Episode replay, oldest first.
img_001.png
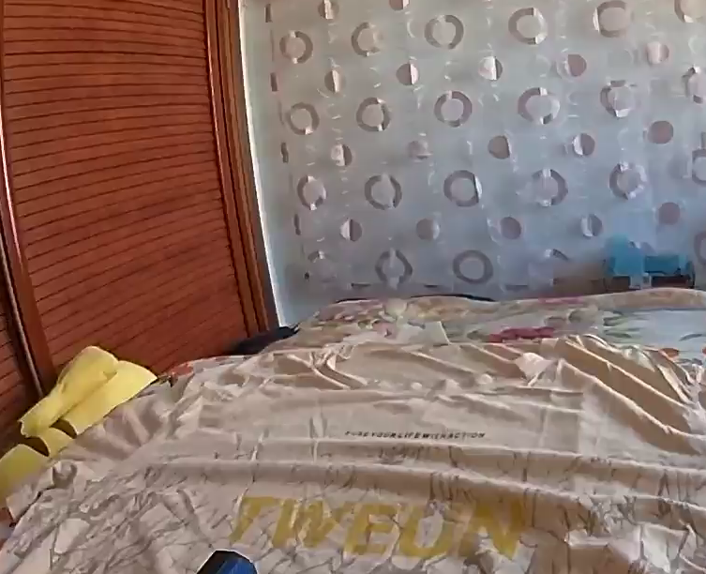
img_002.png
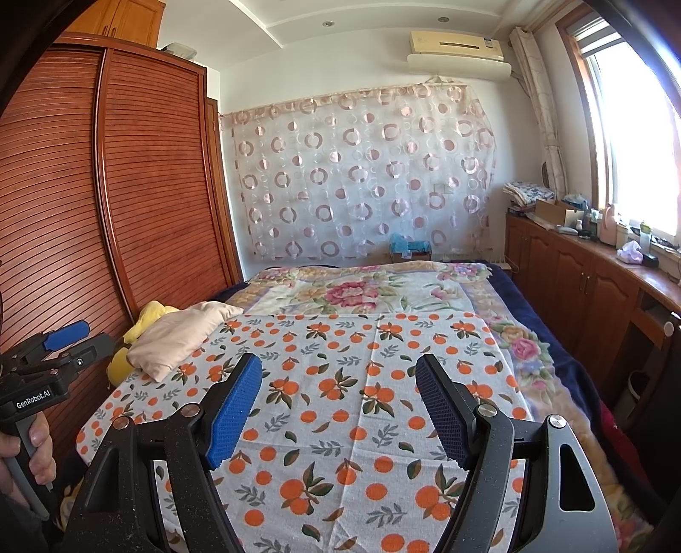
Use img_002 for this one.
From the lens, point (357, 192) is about 202.6 cm away.
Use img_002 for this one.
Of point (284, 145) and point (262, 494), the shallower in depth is point (262, 494).
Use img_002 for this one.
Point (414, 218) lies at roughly 204.8 cm from the camera.
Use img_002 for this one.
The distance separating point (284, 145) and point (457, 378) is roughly 214.2 cm.
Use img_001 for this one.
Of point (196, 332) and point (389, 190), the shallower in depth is point (196, 332).
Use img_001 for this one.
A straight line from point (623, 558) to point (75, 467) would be 40.1 cm long.
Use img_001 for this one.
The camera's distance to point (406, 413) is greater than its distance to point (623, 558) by 21.8 cm.
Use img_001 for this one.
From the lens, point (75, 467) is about 41.4 cm away.
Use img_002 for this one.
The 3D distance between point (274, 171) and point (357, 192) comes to 73.1 cm.
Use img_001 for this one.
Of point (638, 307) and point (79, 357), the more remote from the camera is point (638, 307).
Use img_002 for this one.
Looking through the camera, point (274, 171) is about 202.7 cm away.
